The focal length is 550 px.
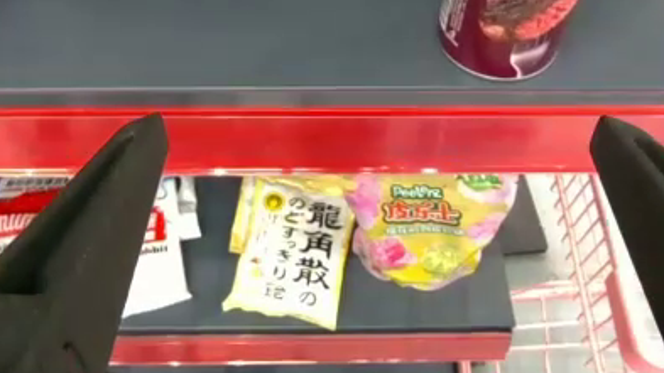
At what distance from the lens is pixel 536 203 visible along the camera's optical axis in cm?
130.0

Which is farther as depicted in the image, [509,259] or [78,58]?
[509,259]

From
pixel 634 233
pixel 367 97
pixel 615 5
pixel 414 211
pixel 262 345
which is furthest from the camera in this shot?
pixel 262 345

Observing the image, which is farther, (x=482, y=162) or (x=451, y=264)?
(x=451, y=264)

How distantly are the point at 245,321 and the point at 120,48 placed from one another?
1.365ft

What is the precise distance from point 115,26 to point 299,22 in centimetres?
10.5

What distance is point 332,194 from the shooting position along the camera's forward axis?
0.71 meters

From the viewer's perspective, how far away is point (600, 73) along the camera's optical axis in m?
0.28

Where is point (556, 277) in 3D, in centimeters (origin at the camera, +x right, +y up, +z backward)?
(49.2, -20.0, -121.8)

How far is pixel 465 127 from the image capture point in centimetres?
28.3

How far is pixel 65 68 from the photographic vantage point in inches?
11.27

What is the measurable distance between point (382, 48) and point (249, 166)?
9.6 cm

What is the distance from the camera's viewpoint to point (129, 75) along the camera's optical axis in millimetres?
283

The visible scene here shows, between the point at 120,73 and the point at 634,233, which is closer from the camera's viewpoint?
the point at 634,233

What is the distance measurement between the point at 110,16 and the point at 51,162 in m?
0.09

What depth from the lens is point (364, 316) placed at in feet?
2.13

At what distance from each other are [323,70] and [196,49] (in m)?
0.07

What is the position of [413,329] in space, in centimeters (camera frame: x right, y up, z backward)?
(9.2, -16.4, -64.2)

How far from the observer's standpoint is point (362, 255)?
26.19 inches

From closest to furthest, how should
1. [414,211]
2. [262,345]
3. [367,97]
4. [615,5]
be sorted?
[367,97]
[615,5]
[414,211]
[262,345]

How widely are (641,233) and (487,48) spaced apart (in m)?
0.18

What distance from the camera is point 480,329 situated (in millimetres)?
644

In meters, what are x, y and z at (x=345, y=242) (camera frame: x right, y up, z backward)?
(0.016, -0.068, -0.682)
